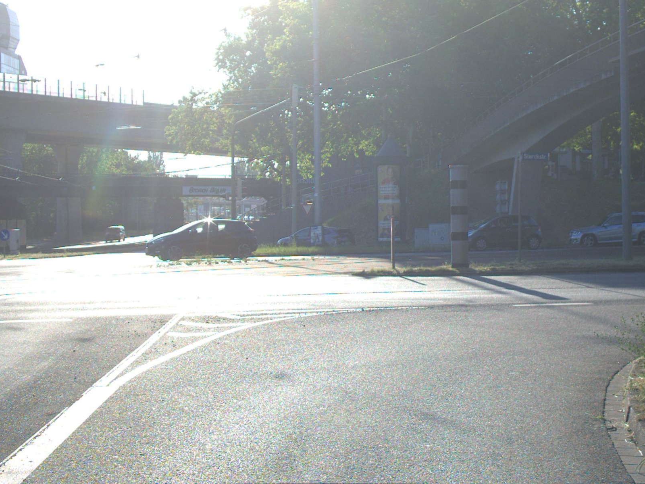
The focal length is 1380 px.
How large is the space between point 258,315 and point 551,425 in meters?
10.2

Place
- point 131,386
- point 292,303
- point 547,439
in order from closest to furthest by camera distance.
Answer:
point 547,439 < point 131,386 < point 292,303

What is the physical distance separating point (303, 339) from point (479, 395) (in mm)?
5232

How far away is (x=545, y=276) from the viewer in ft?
103

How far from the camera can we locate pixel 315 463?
8.51 meters

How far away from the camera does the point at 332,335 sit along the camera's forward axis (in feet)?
56.3

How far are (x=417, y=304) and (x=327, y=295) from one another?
2.55 meters

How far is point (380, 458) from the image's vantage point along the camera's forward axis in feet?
28.6

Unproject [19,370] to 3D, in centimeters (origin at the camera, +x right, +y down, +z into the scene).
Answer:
(-301, 126, 1367)

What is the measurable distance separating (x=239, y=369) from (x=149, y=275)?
61.5ft

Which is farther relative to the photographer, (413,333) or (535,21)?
(535,21)

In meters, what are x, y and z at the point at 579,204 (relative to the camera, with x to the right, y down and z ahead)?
(13.95, -2.01, 75.10)

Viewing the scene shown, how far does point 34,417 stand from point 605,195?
6800 cm

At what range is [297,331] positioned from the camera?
17.7 metres

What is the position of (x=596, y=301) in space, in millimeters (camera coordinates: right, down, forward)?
(4645, 1003, 23454)

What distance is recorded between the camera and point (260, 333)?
684 inches

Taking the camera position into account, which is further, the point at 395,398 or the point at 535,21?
the point at 535,21

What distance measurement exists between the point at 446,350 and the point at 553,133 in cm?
5162

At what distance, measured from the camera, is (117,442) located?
364 inches

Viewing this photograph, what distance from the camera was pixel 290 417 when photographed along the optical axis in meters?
10.3

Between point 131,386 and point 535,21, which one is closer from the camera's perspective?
point 131,386

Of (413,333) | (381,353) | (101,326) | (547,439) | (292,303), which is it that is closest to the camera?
(547,439)

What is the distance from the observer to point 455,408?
11.0 m
